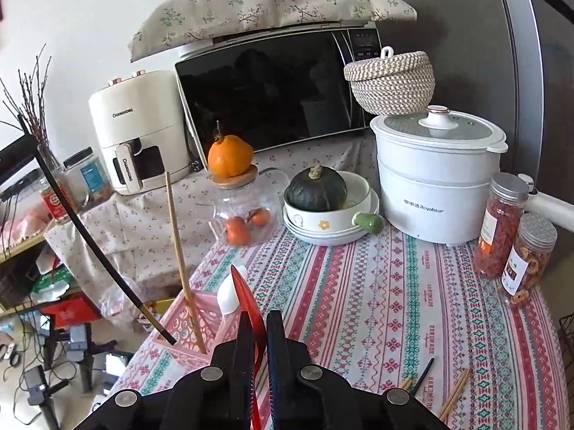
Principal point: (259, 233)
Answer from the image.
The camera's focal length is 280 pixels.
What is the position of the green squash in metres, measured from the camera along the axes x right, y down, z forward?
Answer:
0.090, -0.094, 0.425
